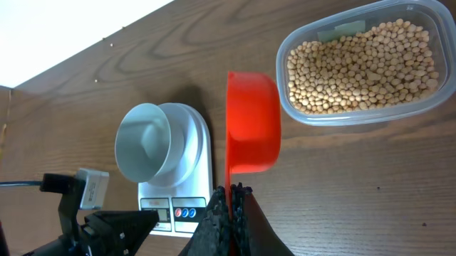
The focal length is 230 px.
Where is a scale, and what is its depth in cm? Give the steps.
Pixel: (176, 193)
Edge pixels: (163, 234), (195, 110)
Apparent span = sqrt((195 - 163)^2 + (234 - 110)^2) = 128 px
Real span ≈ 21.5 cm
Depth = focal length * real span / apparent span = 230 * 21.5 / 128 = 38.6 cm
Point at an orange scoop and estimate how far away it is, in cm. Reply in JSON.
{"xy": [258, 141], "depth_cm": 9.6}
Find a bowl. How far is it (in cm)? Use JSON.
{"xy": [428, 14], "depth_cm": 21.9}
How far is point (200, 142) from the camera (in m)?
0.359
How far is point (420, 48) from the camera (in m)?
0.229
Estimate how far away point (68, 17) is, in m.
0.523
